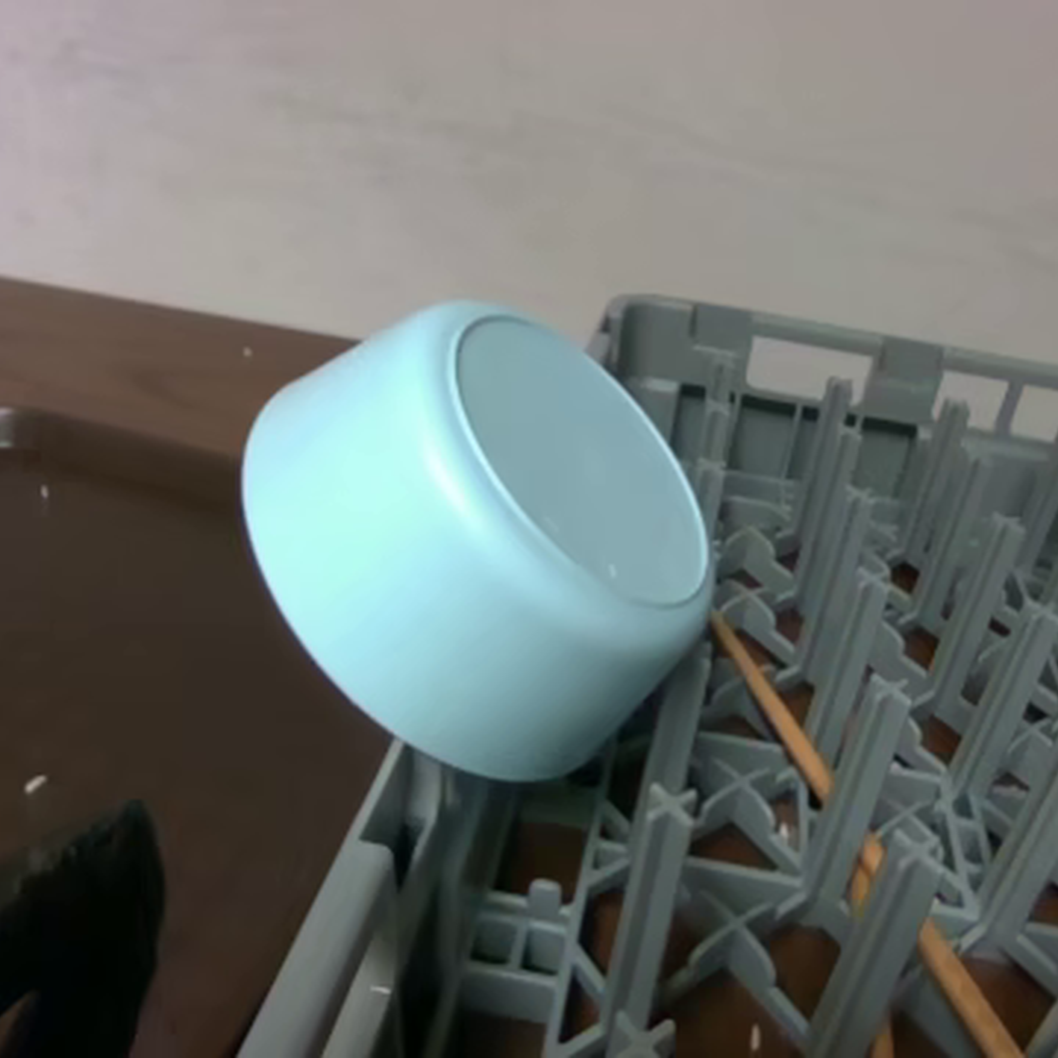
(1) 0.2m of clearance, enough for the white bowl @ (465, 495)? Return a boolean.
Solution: true
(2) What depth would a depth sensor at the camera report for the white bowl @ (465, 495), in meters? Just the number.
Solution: 0.182
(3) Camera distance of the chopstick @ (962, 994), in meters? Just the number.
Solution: 0.237
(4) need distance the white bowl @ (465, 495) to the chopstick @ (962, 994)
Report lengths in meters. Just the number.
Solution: 0.177
